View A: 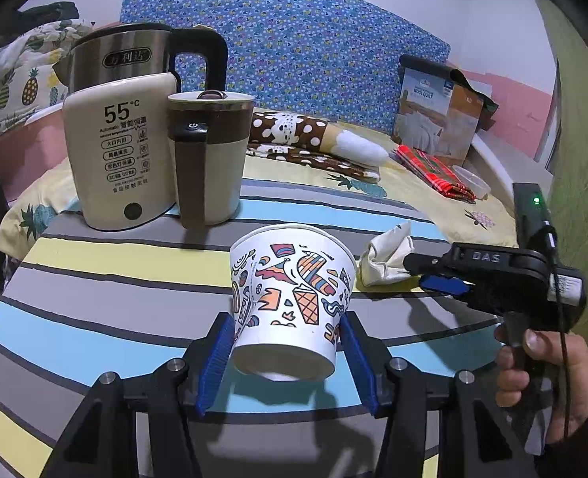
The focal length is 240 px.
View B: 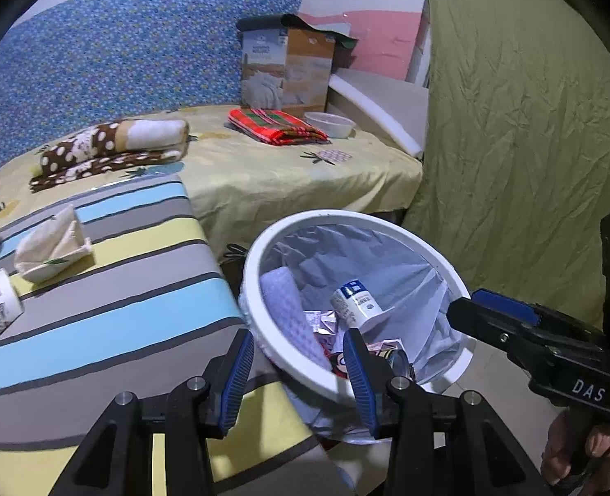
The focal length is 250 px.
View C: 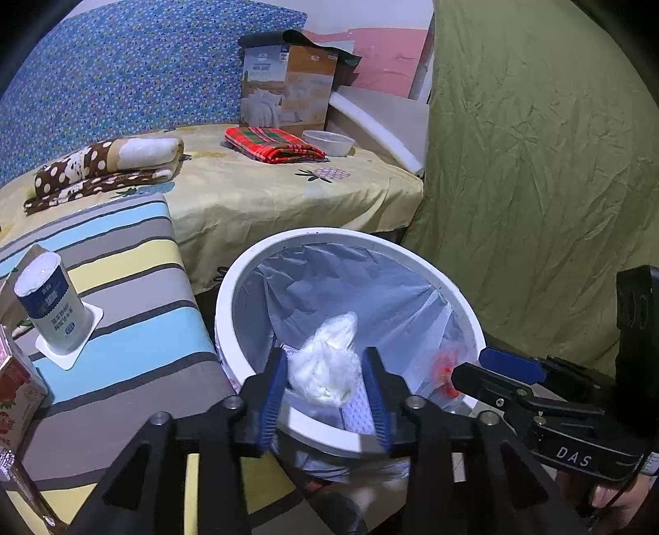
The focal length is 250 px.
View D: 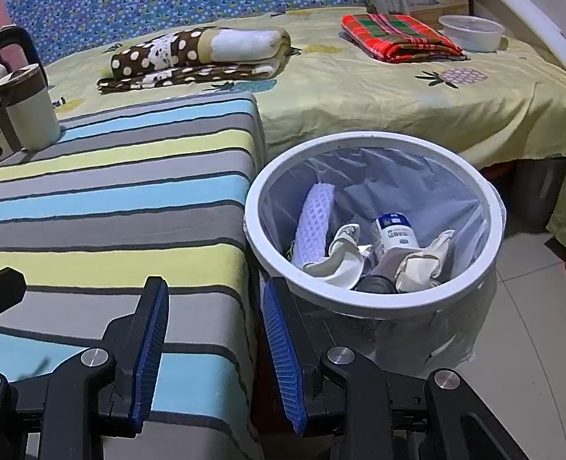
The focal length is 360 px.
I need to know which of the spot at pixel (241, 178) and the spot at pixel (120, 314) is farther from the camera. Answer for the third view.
spot at pixel (241, 178)
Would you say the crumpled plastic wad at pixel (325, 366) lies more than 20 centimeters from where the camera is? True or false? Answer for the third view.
false
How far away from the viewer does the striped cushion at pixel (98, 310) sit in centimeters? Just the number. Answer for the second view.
15.1
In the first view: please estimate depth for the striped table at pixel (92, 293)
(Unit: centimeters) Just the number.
15.2
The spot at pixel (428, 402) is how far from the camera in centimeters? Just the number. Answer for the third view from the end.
6.0
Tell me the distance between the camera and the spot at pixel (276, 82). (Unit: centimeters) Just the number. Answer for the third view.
81.2
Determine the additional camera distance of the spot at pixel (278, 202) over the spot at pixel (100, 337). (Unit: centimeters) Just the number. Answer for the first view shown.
19.2
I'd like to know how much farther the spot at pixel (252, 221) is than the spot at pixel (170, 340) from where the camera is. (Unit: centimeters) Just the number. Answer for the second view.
41.6
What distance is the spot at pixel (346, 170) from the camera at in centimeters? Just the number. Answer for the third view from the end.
68.9
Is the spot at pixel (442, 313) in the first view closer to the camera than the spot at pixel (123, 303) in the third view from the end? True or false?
false
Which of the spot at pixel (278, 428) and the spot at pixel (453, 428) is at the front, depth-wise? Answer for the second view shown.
spot at pixel (453, 428)
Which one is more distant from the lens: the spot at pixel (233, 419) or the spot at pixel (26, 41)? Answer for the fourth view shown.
spot at pixel (26, 41)
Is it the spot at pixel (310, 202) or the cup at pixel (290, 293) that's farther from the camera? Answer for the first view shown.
spot at pixel (310, 202)
